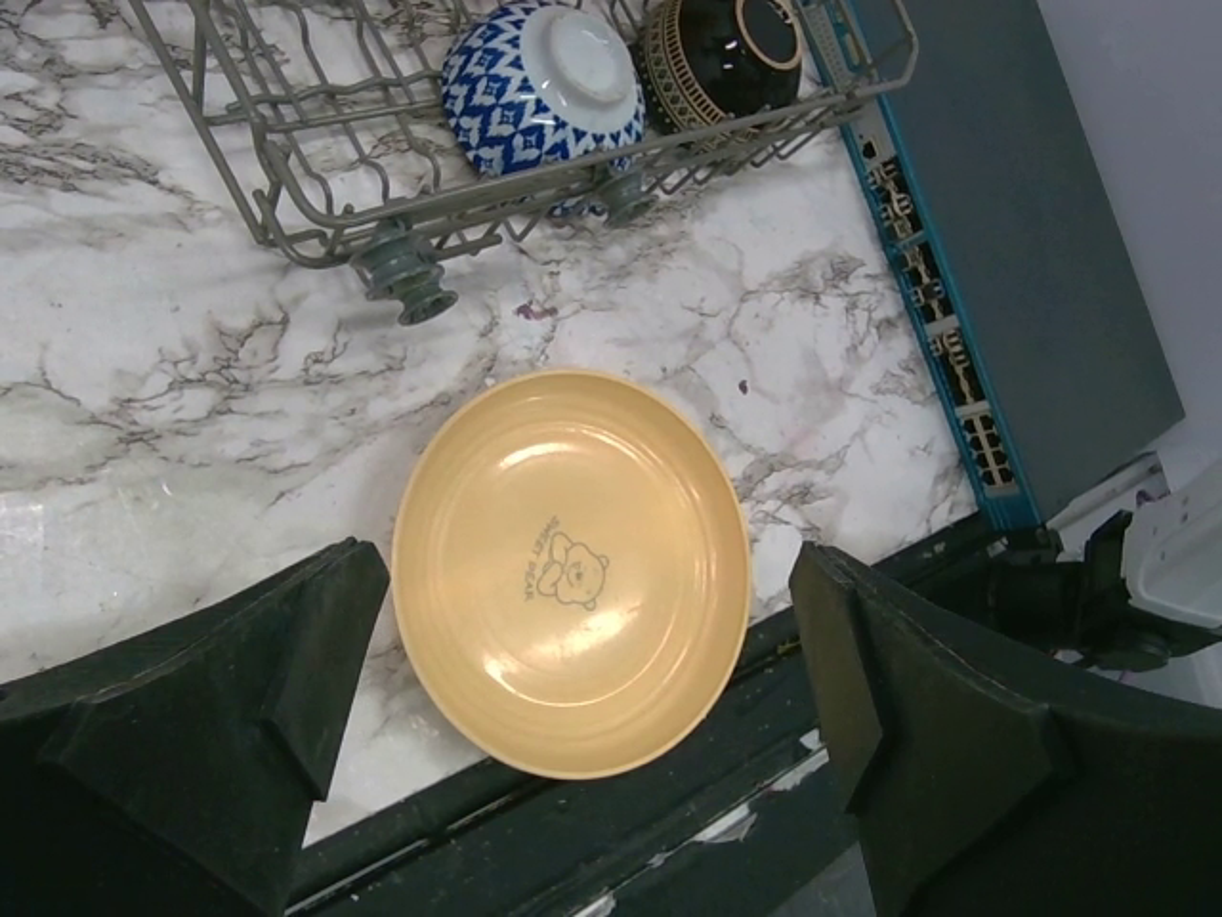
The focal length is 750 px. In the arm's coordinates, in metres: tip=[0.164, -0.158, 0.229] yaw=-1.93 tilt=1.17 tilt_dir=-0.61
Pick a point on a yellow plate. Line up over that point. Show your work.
Yellow plate: at (569, 564)
Going straight down, the gripper lands at: (352, 607)
Error right in the picture ≈ 0.107 m
Error up in the picture ≈ 0.024 m
Picture right, in the arm's axes = (cos(yaw), sin(yaw)) = (cos(-1.93), sin(-1.93)) = (-0.352, -0.936)
Picture up, in the arm's axes = (-sin(yaw), cos(yaw)) = (0.936, -0.352)
Move = error right × picture right + error up × picture up = 0.107 × (-0.352, -0.936) + 0.024 × (0.936, -0.352) = (-0.015, -0.109) m
New position = tip + move = (0.164, -0.158) + (-0.015, -0.109) = (0.149, -0.267) m
Length of the move = √((-0.015)² + (-0.109)²) = 0.110 m
Lined up before the move (within 0.02 m)? 0.110 ≥ 0.02, so no
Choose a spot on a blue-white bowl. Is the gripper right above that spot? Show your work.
Blue-white bowl: at (541, 86)
Going straight down, the gripper lands at: (352, 607)
Error right in the picture ≈ 0.058 m
Error up in the picture ≈ 0.250 m
Picture right, in the arm's axes = (cos(yaw), sin(yaw)) = (cos(-1.93), sin(-1.93)) = (-0.352, -0.936)
Picture up, in the arm's axes = (-sin(yaw), cos(yaw)) = (0.936, -0.352)
Move = error right × picture right + error up × picture up = 0.058 × (-0.352, -0.936) + 0.250 × (0.936, -0.352) = (0.214, -0.142) m
New position = tip + move = (0.164, -0.158) + (0.214, -0.142) = (0.378, -0.300) m
Length of the move = √(0.214² + (-0.142)²) = 0.257 m
Lined up (within 0.02 m)? 0.257 ≥ 0.02, so no
